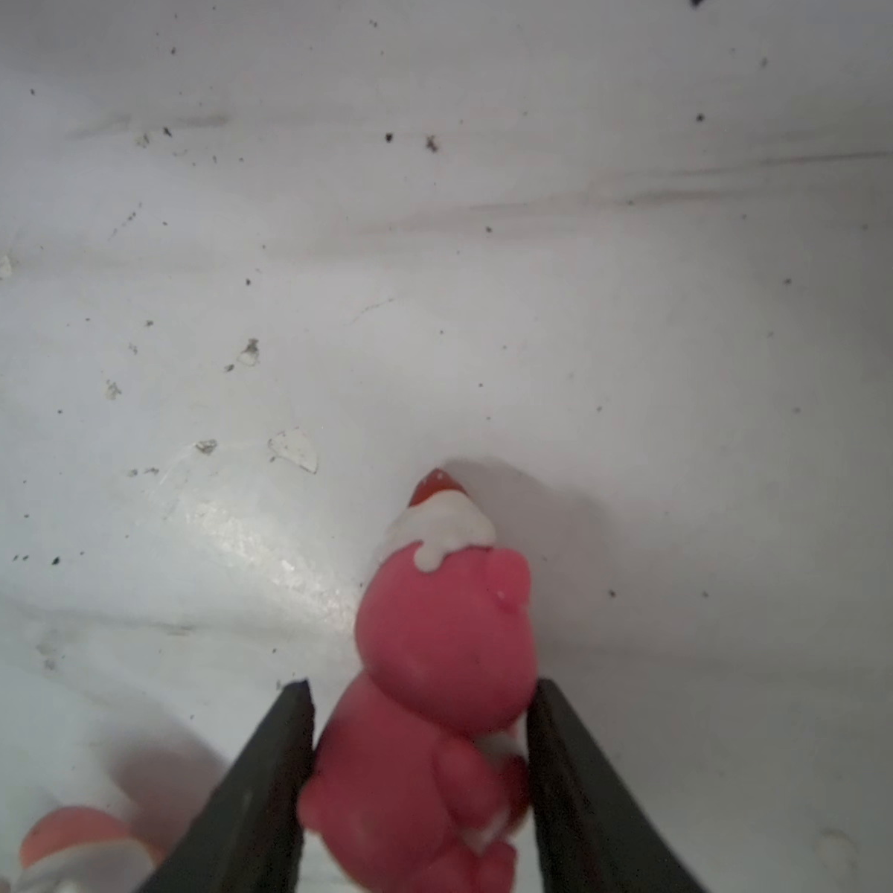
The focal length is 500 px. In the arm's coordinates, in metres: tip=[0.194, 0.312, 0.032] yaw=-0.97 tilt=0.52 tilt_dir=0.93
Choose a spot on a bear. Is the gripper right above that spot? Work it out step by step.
Bear: pixel (438, 679)
Spot straight below the gripper: (410, 707)
Error right in the image ≈ 0.007 m
Error up in the image ≈ 0.011 m
Image right, in the arm's axes = (cos(yaw), sin(yaw)) = (cos(-0.97), sin(-0.97)) = (0.565, -0.825)
Image up, in the arm's axes = (-sin(yaw), cos(yaw)) = (0.825, 0.565)
Move = error right * image right + error up * image up = 0.007 * (0.565, -0.825) + 0.011 * (0.825, 0.565) = (0.013, 0.000) m
New position = tip + move = (0.194, 0.312) + (0.013, 0.000) = (0.207, 0.312) m
Length of the move = sqrt(0.013^2 + 0.000^2) = 0.013 m
Lined up (within 0.02 m)? 0.013 < 0.02, so yes
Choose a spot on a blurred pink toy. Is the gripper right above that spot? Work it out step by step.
Blurred pink toy: pixel (79, 850)
Spot straight below the gripper: (410, 707)
Error right in the image ≈ -0.070 m
Error up in the image ≈ -0.033 m
Image right, in the arm's axes = (cos(yaw), sin(yaw)) = (cos(-0.97), sin(-0.97)) = (0.565, -0.825)
Image up, in the arm's axes = (-sin(yaw), cos(yaw)) = (0.825, 0.565)
Move = error right * image right + error up * image up = -0.070 * (0.565, -0.825) + (-0.033) * (0.825, 0.565) = (-0.067, 0.039) m
New position = tip + move = (0.194, 0.312) + (-0.067, 0.039) = (0.127, 0.351) m
Length of the move = sqrt((-0.067)^2 + 0.039^2) = 0.078 m
Lined up (within 0.02 m)? 0.078 >= 0.02, so no
